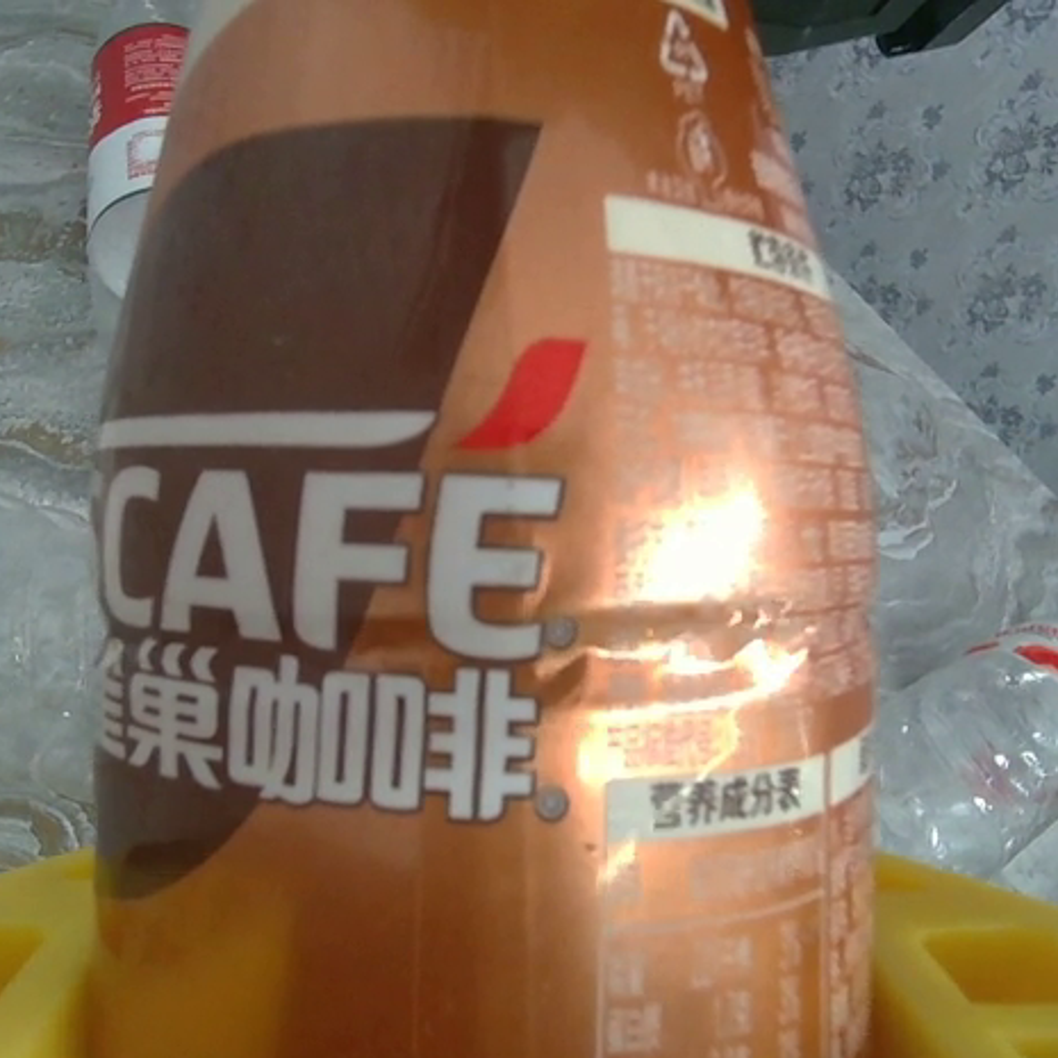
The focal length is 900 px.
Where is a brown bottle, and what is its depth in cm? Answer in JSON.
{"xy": [485, 510], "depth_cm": 5.2}
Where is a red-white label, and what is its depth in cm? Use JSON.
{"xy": [135, 67], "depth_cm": 31.7}
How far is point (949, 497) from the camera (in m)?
0.482
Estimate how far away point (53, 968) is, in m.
0.064
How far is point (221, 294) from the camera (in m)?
0.057
